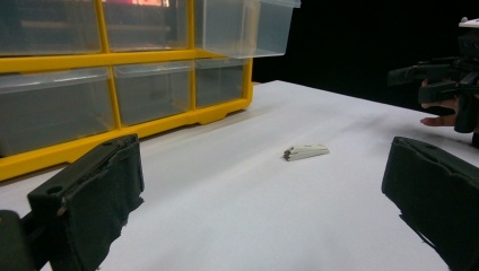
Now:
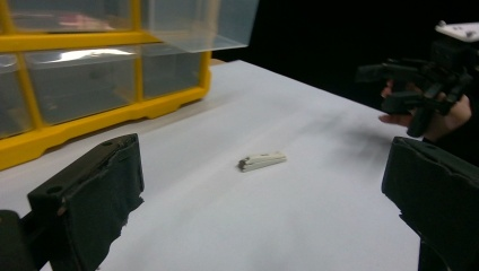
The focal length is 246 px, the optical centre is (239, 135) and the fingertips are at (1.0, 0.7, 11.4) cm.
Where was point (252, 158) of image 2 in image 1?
[296, 148]
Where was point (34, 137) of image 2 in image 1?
[115, 134]
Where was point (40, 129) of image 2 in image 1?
[119, 128]
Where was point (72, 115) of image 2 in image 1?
[142, 119]
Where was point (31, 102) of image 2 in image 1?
[115, 105]
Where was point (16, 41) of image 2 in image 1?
[110, 57]
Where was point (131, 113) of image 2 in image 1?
[187, 118]
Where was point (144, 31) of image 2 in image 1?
[197, 47]
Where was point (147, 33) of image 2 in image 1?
[199, 49]
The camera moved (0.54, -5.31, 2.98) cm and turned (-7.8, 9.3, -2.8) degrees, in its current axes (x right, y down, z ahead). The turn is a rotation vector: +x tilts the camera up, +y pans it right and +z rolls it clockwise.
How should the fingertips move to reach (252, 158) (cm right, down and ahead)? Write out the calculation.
In image 1: (296, 148)
Lens distortion: small
With the camera's turn undone = (296, 148) rotated by (7.8, -9.3, 2.8) degrees = (255, 116)
Shift in y = 116 − 158 = -42 px
Pixels from centre = 116 − 135 = -19 px
Depth = (focal length × move down − pixels from centre × move ahead) ÷ shift = (246 × (-5.31) − (-19) × 2.98) ÷ (-42) = (-1306.26 − (-56.62)) ÷ (-42) = -1249.64 ÷ (-42) = 29.8 cm
Right of the camera = (x − centre x) × depth ÷ focal length = (252 − 239) × 29.8 ÷ 246 = 1.6 cm
Down from the camera = (y − centre y) × depth ÷ focal length = (158 − 135) × 29.8 ÷ 246 = 2.8 cm
Offset = (right, down, depth) − fingertips = (1.6, 2.8, 29.8) − (1.0, 0.7, 11.4) = (0.6, 2.1, 18.4) cm
Is that point where the fingertips would close? no
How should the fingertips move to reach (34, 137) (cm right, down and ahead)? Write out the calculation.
In image 1: (115, 134)
Lens distortion: small
With the camera's turn undone = (115, 134) rotated by (7.8, -9.3, 2.8) degrees = (59, 90)
Shift in y = 90 − 137 = -47 px
Pixels from centre = 90 − 135 = -45 px
Depth = (focal length × move down − pixels from centre × move ahead) ÷ shift = (246 × (-5.31) − (-45) × 2.98) ÷ (-47) = (-1306.26 − (-134.1)) ÷ (-47) = -1172.16 ÷ (-47) = 24.9 cm
Right of the camera ≈ -21.0 cm
Down from the camera ≈ 0.1 cm
Offset = (right, down, depth) − fingertips = (-21.0, 0.1, 24.9) − (1.0, 0.7, 11.4) = (-22.0, -0.6, 13.5) cm
Is that point where the fingertips would close? no
